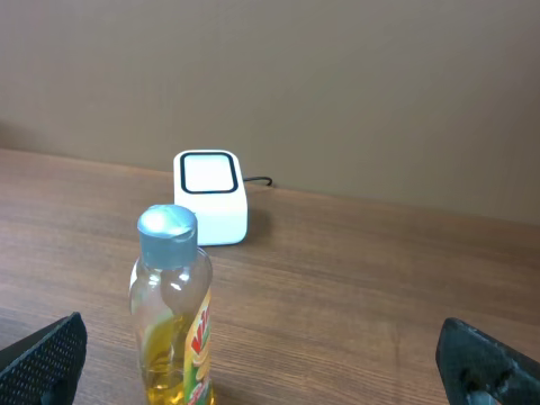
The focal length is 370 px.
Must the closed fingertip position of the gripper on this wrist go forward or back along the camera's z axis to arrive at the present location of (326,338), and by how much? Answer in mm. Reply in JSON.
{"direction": "forward", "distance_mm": 245}

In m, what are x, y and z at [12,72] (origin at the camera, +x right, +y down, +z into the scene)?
(-0.475, -0.240, 0.657)

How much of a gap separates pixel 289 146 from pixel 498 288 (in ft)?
1.168

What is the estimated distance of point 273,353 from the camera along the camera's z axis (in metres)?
0.317

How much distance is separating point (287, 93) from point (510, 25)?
0.309m

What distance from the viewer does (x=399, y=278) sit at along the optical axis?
16.91 inches

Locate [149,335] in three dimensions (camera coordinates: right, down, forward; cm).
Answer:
(-6.8, 7.5, 20.3)

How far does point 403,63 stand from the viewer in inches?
20.68

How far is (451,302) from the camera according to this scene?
15.70 inches

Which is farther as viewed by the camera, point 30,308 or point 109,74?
point 109,74

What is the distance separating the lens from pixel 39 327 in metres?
0.321

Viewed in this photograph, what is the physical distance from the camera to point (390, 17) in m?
0.504

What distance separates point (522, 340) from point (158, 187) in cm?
52.5

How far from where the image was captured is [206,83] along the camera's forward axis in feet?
1.952

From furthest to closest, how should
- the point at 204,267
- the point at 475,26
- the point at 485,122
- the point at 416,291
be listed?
1. the point at 485,122
2. the point at 475,26
3. the point at 416,291
4. the point at 204,267

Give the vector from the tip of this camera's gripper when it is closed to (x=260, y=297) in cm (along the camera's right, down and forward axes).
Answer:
(-0.8, 6.5, 28.8)

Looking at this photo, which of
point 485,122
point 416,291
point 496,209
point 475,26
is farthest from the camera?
point 496,209

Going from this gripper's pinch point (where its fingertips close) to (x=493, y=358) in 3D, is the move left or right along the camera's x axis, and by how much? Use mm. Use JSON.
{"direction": "right", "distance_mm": 47}

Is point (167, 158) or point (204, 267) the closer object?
point (204, 267)

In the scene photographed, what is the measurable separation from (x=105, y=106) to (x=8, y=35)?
0.206 m

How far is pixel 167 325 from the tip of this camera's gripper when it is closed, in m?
0.120

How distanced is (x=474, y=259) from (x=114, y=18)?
645 millimetres

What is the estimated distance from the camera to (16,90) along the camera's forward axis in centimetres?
67.2

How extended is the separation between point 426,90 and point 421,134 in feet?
0.215

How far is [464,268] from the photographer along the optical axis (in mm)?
459

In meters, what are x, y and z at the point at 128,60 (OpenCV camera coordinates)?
(-0.237, -0.239, 0.604)

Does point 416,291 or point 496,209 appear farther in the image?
point 496,209
